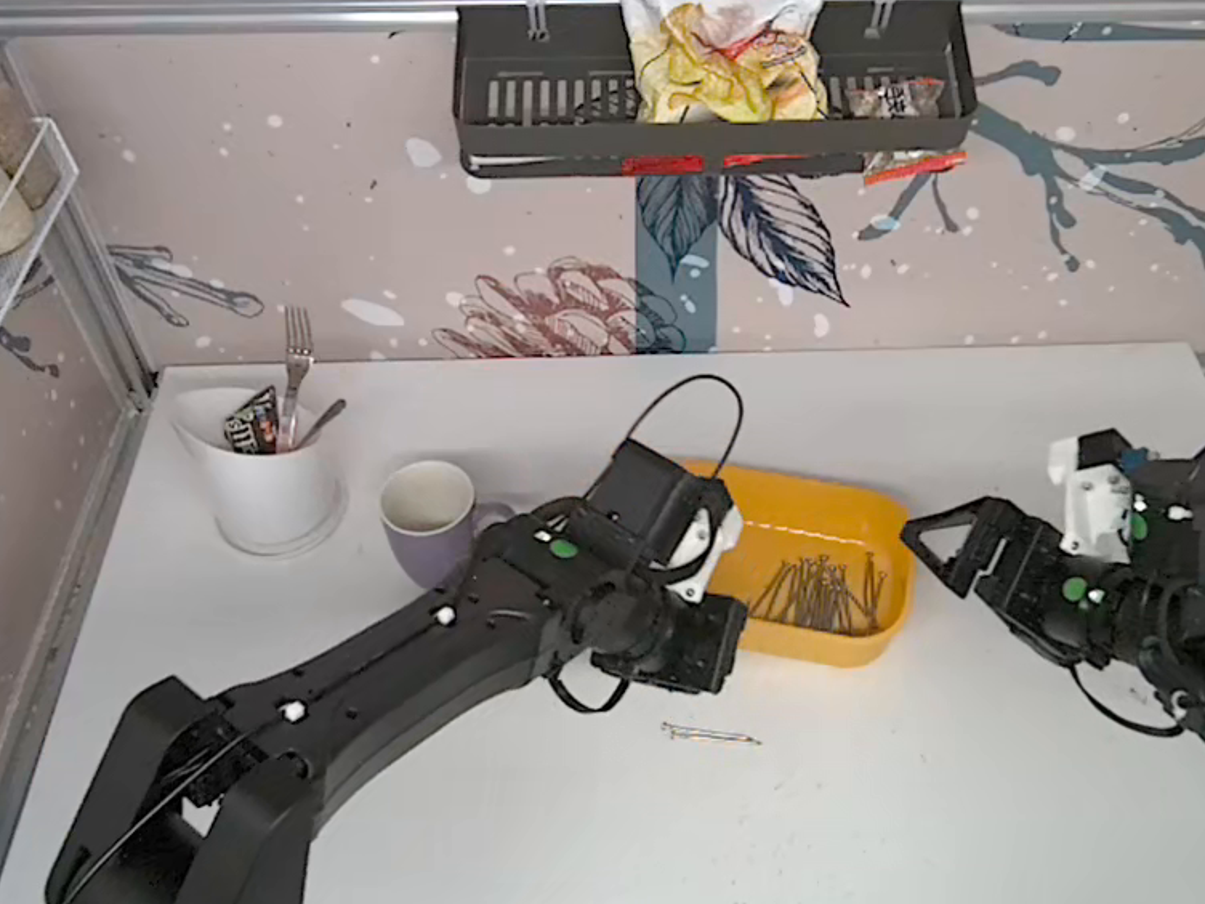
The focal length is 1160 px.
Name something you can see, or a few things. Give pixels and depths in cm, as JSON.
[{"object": "metal fork", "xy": [294, 324], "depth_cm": 107.3}, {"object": "red Chuba chips bag", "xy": [729, 24], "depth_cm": 86.9}, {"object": "white utensil holder cup", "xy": [266, 497], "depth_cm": 101.9}]
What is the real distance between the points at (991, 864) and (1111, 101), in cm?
68.7
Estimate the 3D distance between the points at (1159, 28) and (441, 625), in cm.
84.7
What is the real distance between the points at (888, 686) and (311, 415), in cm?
57.0
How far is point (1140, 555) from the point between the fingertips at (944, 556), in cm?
18.4
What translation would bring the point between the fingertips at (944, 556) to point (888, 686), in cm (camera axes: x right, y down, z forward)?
-0.5, 12.5, 16.3
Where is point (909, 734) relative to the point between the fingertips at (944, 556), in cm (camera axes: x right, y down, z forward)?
0.6, 15.9, 13.3
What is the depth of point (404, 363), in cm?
127.5
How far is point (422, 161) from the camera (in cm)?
111.1
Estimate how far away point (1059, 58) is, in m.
1.046
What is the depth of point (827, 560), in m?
1.075
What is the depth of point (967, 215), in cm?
117.6
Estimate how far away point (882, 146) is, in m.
0.908
